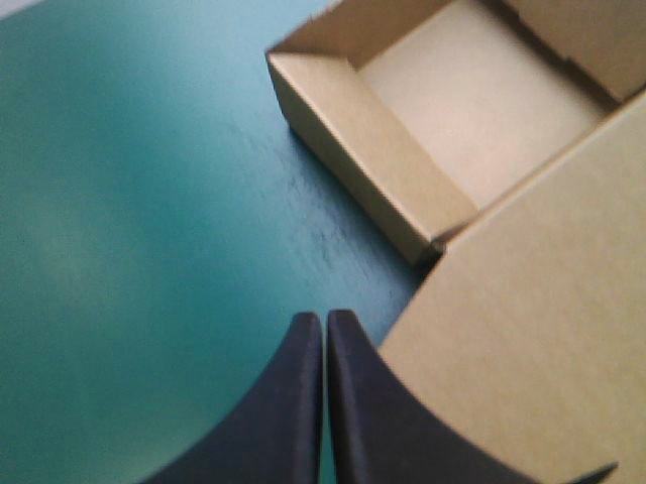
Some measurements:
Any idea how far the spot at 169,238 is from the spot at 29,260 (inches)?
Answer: 4.6 inches
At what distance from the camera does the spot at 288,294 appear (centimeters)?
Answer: 39.0 centimeters
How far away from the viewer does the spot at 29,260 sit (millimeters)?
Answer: 419 millimeters
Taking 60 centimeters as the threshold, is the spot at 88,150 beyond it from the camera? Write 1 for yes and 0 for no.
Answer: 0
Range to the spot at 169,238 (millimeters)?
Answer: 413 millimeters
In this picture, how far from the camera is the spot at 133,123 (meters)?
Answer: 0.444 meters
